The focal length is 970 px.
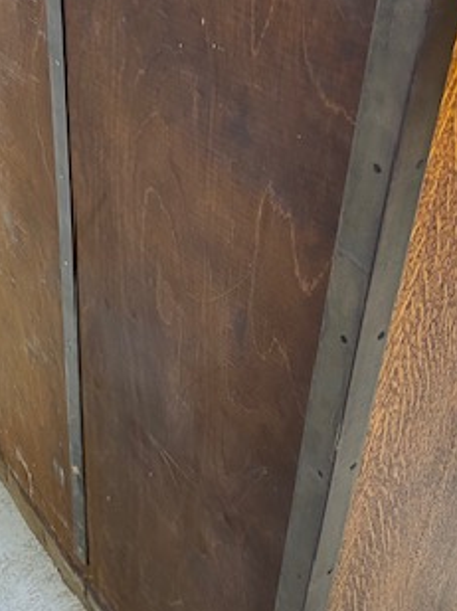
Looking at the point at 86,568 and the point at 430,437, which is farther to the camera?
the point at 86,568

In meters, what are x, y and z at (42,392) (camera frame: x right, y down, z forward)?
(-0.29, 0.13, 1.52)

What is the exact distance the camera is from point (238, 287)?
93cm

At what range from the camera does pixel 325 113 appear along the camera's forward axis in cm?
73

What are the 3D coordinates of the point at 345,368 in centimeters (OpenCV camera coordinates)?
(10, 5, 83)

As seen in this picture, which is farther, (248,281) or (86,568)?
(86,568)

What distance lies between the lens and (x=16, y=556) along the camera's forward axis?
69.8 inches

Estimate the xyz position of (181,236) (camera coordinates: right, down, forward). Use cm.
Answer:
(-5, -7, 98)

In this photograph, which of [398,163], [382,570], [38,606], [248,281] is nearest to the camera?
[398,163]

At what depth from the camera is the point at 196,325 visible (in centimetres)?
102

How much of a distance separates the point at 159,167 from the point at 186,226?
7 centimetres

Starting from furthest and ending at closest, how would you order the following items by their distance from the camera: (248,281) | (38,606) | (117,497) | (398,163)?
(38,606) > (117,497) > (248,281) > (398,163)

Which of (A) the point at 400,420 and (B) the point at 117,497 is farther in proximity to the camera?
(B) the point at 117,497

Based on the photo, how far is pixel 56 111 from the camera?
109 centimetres

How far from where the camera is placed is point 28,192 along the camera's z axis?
1.27 meters

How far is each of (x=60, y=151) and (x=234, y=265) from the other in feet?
1.05

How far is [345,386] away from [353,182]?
0.20 metres

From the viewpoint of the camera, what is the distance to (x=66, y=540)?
5.51ft

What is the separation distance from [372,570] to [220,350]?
31 centimetres

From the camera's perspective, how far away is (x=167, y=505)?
4.16 feet

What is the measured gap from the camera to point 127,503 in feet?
4.52

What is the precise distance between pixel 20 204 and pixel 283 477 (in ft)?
1.82

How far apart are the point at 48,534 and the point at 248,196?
107 cm
